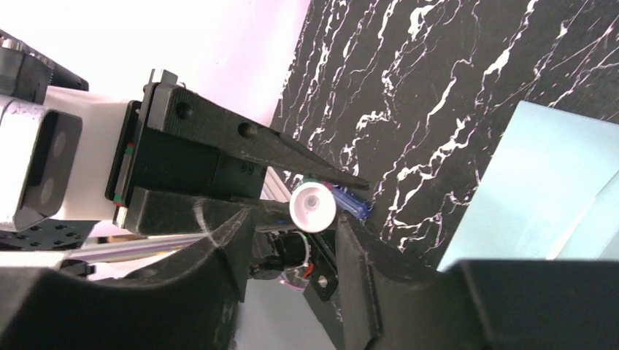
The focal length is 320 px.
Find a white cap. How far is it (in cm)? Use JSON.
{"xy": [312, 200], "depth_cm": 14.4}
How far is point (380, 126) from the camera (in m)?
0.44
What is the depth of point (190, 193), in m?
0.17
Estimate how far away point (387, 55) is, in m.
0.43
